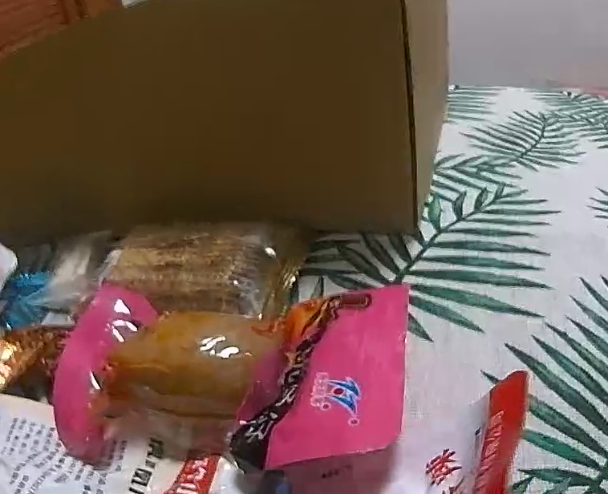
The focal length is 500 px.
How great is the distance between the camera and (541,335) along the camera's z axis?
15.9cm

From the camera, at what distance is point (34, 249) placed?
0.300 metres

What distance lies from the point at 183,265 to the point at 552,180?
0.197m

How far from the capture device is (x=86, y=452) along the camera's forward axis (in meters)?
0.136

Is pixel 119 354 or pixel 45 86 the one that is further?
pixel 45 86

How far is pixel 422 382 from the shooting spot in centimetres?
15.2

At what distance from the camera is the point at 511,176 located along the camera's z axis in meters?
0.260

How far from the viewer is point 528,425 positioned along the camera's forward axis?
0.130 metres

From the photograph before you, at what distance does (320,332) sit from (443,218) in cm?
11.6

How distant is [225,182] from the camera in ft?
0.758

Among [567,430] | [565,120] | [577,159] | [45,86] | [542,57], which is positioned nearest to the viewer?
[567,430]

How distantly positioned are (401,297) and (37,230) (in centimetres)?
25.2

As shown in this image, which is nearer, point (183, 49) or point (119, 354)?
point (119, 354)

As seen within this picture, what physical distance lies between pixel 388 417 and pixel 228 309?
0.090 m

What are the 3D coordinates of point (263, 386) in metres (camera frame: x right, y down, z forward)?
(-0.011, 0.037, 0.131)

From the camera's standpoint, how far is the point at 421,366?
0.158 meters

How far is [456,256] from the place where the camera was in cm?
20.5

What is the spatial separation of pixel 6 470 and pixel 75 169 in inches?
6.67

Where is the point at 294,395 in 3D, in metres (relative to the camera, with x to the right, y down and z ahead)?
(-0.003, 0.038, 0.124)

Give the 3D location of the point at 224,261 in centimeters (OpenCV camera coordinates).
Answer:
(-3.1, 0.5, 19.4)

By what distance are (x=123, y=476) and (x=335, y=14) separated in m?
0.172

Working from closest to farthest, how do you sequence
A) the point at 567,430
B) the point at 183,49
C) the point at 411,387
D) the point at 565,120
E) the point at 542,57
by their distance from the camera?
the point at 567,430, the point at 411,387, the point at 183,49, the point at 565,120, the point at 542,57
